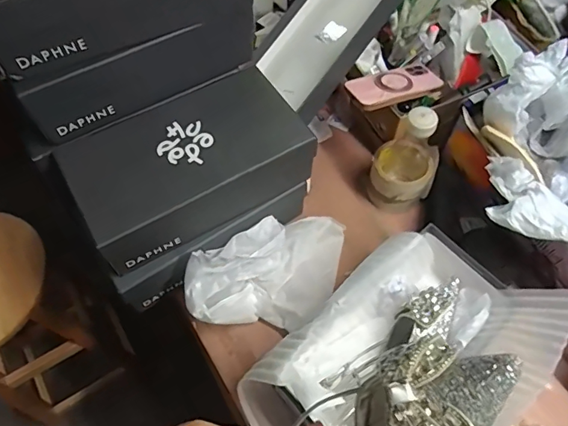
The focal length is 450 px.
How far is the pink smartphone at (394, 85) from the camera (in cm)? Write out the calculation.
Edge pixels: (353, 97), (435, 74)
True size across the line of sight ≈ 13.3 cm
Size in the image = √((435 - 353)² + (97 - 74)²) = 85 px
Depth = focal length · true size / size in the image = 450 · 13.3 / 85 = 70.4 cm
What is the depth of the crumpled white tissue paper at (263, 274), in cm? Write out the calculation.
Edge pixels: (184, 274), (336, 274)
True size across the line of sight ≈ 21.3 cm
Size in the image = 336 - 184 = 152 px
Depth = focal length · true size / size in the image = 450 · 21.3 / 152 = 63.1 cm
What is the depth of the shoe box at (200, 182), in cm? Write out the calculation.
Edge pixels: (82, 215), (295, 112)
True size across the line of sight ≈ 31.9 cm
Size in the image = √((295 - 82)² + (215 - 112)²) = 237 px
Depth = focal length · true size / size in the image = 450 · 31.9 / 237 = 60.6 cm
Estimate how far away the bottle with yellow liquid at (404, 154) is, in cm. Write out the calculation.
Edge pixels: (420, 106), (394, 211)
True size across the line of sight ≈ 16.1 cm
Size in the image = √((420 - 394)² + (211 - 106)²) = 108 px
Depth = focal length · true size / size in the image = 450 · 16.1 / 108 = 67.1 cm
